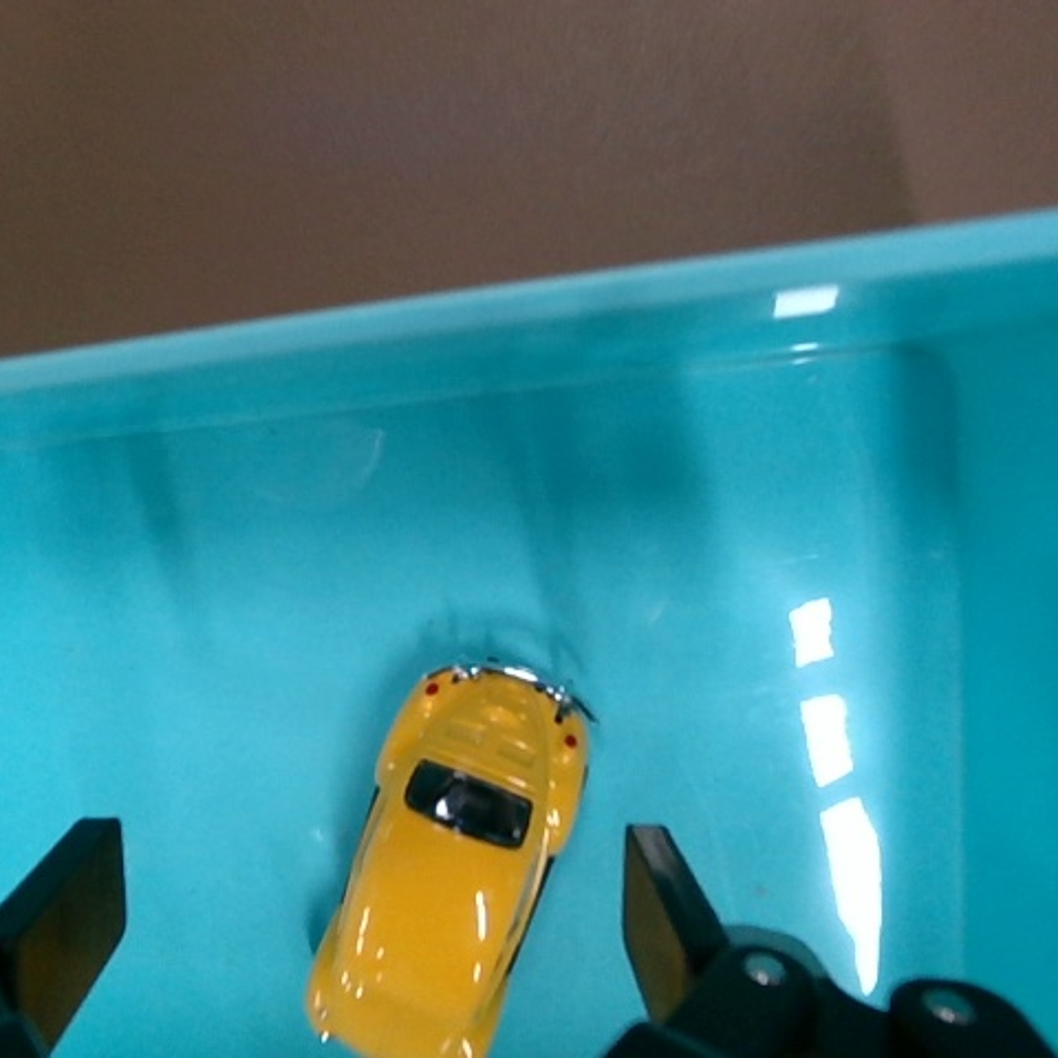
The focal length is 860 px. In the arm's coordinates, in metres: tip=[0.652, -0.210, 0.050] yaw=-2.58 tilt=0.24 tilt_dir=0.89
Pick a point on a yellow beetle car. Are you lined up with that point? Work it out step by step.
Yellow beetle car: pixel (483, 761)
Where the gripper would land: (408, 790)
Error right in the image: about 0.016 m
Error up in the image: about 0.007 m
Image right, in the arm's axes = (cos(yaw), sin(yaw)) = (cos(-2.58), sin(-2.58)) = (-0.846, -0.533)
Image up, in the arm's axes = (-sin(yaw), cos(yaw)) = (0.533, -0.846)
Move = error right * image right + error up * image up = 0.016 * (-0.846, -0.533) + 0.007 * (0.533, -0.846) = (-0.010, -0.014) m
New position = tip + move = (0.652, -0.210) + (-0.010, -0.014) = (0.642, -0.224) m
Length of the move = sqrt((-0.010)^2 + (-0.014)^2) = 0.017 m
Lined up (within 0.02 m)? 0.017 < 0.02, so yes
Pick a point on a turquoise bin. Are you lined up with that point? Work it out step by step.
Turquoise bin: pixel (796, 501)
Where the gripper would land: (408, 790)
Error right in the image: about 0.081 m
Error up in the image: about 0.060 m
Image right, in the arm's axes = (cos(yaw), sin(yaw)) = (cos(-2.58), sin(-2.58)) = (-0.846, -0.533)
Image up, in the arm's axes = (-sin(yaw), cos(yaw)) = (0.533, -0.846)
Move = error right * image right + error up * image up = 0.081 * (-0.846, -0.533) + 0.060 * (0.533, -0.846) = (-0.037, -0.094) m
New position = tip + move = (0.652, -0.210) + (-0.037, -0.094) = (0.615, -0.304) m
Length of the move = sqrt((-0.037)^2 + (-0.094)^2) = 0.101 m
Lined up (within 0.02 m)? 0.101 >= 0.02, so no
